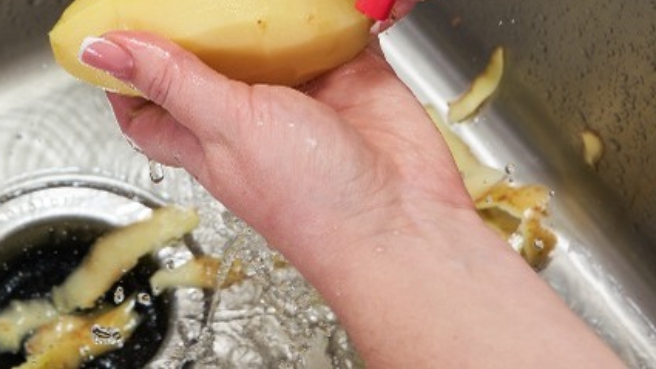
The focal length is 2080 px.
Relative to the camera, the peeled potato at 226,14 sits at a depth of 82.9 cm.
